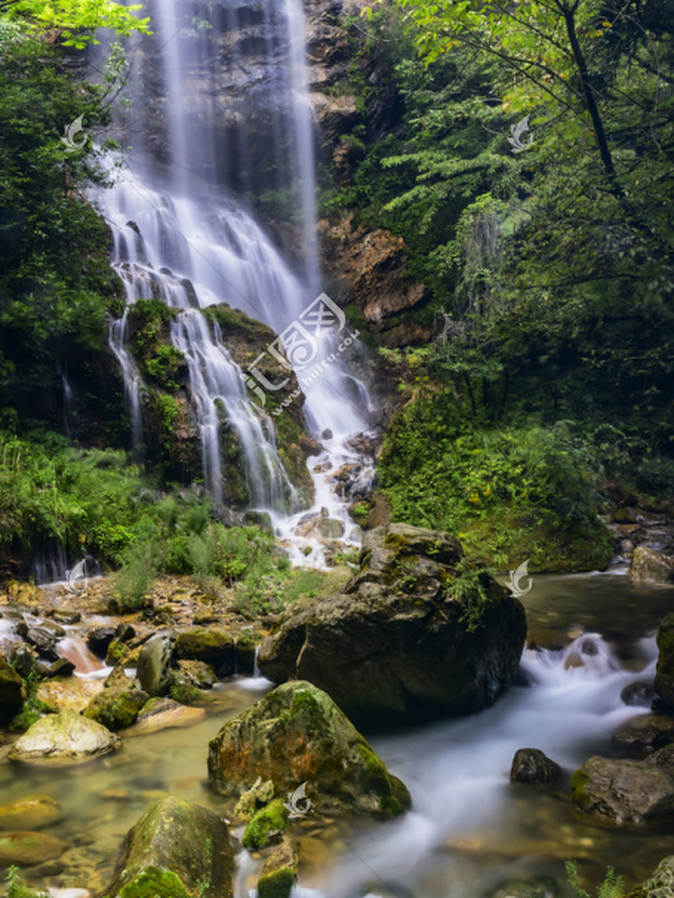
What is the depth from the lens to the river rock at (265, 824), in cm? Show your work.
Opposite edges: (242, 843), (287, 809)
Physical span across the line of sight ≈ 29.7 cm
Apparent span = sqrt((287 - 242)^2 + (843 - 809)^2) = 56 px
Focal length ≈ 690 px
Distance from the camera = focal length * physical span / apparent span = 690 * 29.7 / 56 = 365.9 cm
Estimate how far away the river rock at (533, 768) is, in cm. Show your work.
Opposite edges: (509, 773), (562, 773)
Physical span across the line of sight ≈ 33.7 cm
Apparent span = 562 - 509 = 53 px
Distance from the camera = focal length * physical span / apparent span = 690 * 33.7 / 53 = 438.7 cm
